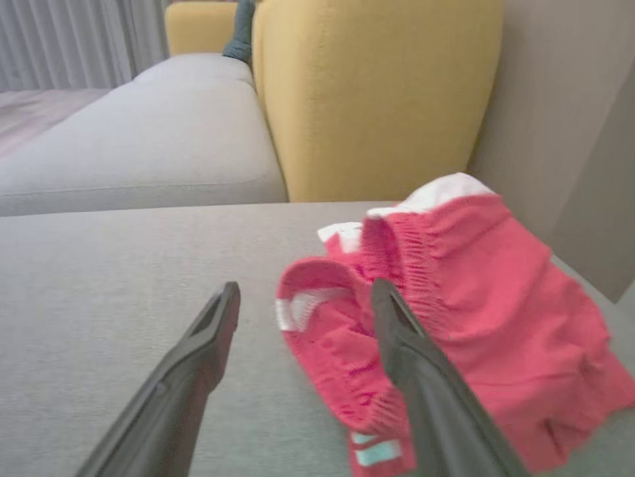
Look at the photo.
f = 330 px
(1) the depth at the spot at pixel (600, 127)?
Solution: 15.6 inches
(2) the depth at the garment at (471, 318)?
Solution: 6.4 inches
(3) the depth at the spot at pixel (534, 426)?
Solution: 5.7 inches
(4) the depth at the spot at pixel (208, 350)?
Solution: 3.0 inches
